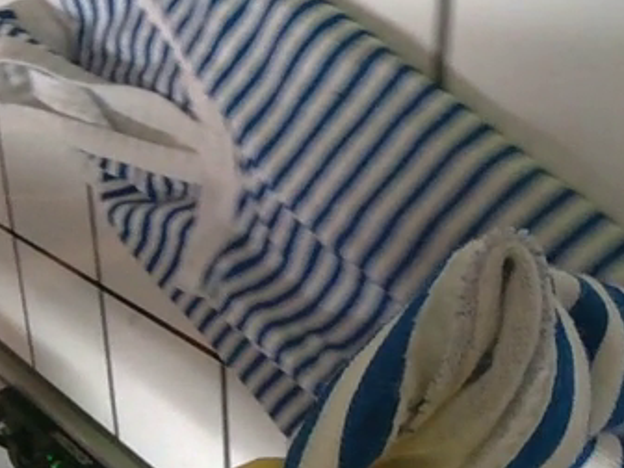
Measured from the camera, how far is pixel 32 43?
317 millimetres

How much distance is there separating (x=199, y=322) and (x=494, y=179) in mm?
157

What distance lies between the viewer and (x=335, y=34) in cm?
21.3

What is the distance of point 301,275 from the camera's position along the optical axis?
254 millimetres

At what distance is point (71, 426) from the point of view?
45.7 centimetres

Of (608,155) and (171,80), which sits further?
(171,80)

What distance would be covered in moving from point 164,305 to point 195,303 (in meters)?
0.041

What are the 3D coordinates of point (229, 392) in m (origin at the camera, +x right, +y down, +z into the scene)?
(-0.037, 0.070, 0.325)

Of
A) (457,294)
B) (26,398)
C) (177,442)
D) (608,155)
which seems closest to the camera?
(457,294)

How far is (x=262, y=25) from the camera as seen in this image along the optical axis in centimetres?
22.5

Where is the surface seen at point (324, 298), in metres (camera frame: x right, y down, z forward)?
(0.004, 0.021, 0.247)

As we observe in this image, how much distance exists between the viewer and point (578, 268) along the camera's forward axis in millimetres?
179

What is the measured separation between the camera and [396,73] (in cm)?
20.4

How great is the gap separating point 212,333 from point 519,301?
0.735 feet

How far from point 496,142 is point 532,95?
0.015 m

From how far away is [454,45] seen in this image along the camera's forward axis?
19.8cm

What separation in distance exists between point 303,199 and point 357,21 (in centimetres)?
5.6

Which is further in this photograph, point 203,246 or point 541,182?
point 203,246

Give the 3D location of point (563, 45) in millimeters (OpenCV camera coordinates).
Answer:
(60, -45, 177)

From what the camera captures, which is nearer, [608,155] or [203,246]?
[608,155]

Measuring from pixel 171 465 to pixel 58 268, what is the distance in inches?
5.01

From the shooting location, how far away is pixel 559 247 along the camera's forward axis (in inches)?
7.19

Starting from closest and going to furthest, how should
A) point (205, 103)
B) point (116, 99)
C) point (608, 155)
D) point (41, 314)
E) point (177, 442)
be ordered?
point (608, 155) < point (205, 103) < point (116, 99) < point (177, 442) < point (41, 314)
